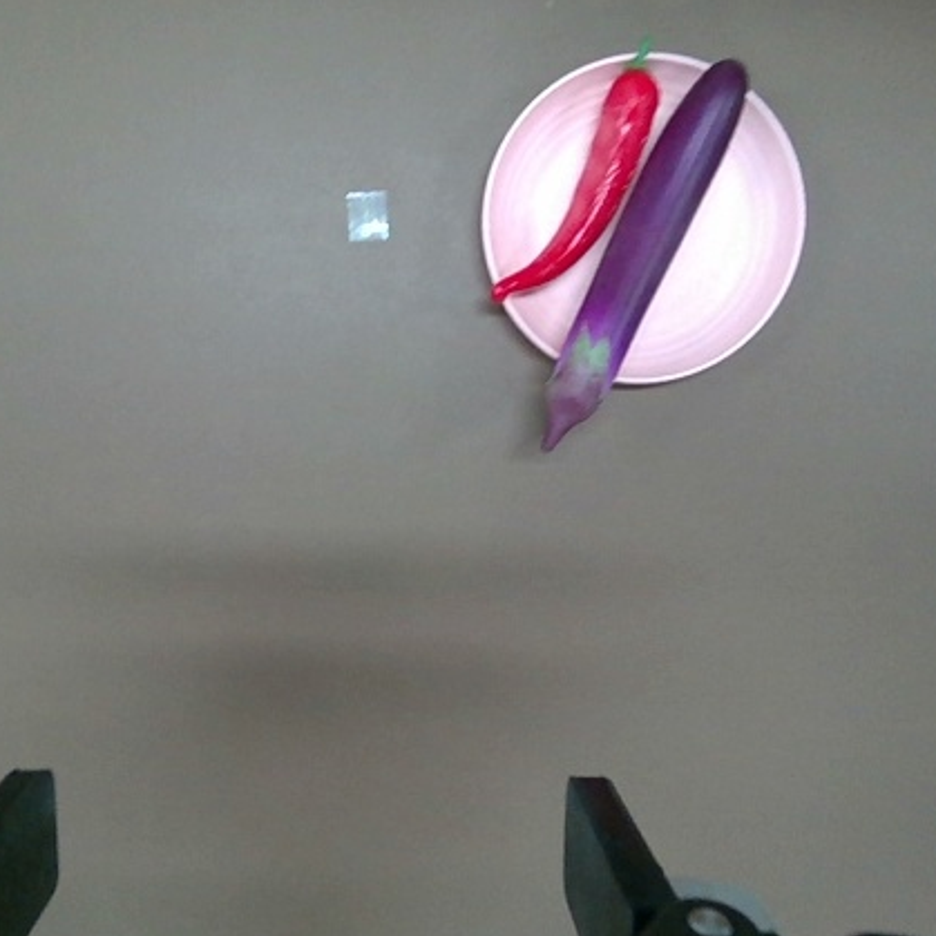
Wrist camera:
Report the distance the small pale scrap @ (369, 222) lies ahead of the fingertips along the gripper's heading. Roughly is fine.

0.40 m

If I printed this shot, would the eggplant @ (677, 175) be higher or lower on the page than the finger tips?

higher

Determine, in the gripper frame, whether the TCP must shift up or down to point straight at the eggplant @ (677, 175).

up

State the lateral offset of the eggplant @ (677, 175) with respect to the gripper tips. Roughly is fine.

0.19 m to the right

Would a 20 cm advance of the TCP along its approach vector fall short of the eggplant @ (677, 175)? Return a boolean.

true

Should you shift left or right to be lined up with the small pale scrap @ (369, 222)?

right

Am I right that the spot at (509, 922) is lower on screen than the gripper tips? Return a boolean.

true

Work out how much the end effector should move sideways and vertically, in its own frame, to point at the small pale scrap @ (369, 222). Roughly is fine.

0.01 m to the right, then 0.18 m up

